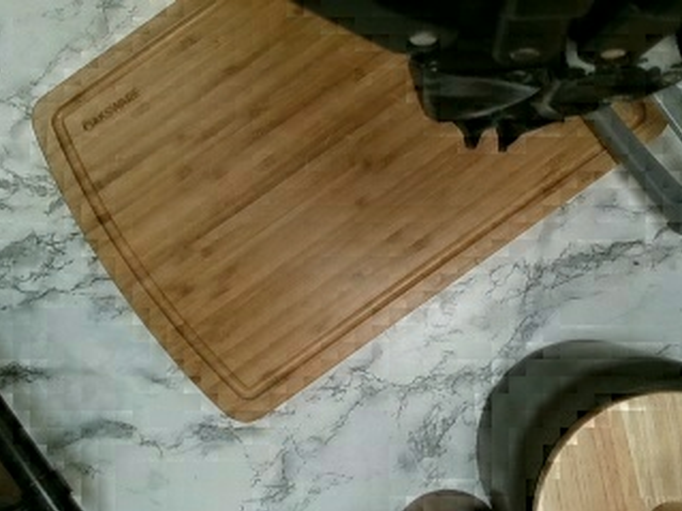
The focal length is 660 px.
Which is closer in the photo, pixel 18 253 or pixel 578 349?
pixel 578 349

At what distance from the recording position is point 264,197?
1.637ft

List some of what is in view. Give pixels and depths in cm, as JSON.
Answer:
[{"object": "cutting board", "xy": [285, 193], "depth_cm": 49.8}]

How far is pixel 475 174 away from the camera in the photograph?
487 millimetres

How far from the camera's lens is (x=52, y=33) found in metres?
0.53

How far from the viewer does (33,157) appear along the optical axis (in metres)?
0.52

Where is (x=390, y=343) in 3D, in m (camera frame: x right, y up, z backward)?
(0.038, -0.067, -0.501)

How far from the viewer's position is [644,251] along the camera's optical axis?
1.618 ft

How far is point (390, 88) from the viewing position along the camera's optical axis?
19.49 inches

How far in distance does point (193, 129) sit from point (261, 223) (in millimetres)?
89

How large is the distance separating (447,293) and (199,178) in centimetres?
20.8

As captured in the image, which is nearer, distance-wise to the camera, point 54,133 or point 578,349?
point 578,349

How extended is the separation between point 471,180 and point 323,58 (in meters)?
0.14

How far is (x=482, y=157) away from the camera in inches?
19.18

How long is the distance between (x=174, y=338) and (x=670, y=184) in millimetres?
377

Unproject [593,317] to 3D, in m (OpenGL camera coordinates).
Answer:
(0.191, -0.047, -0.494)

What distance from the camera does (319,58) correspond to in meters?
0.50
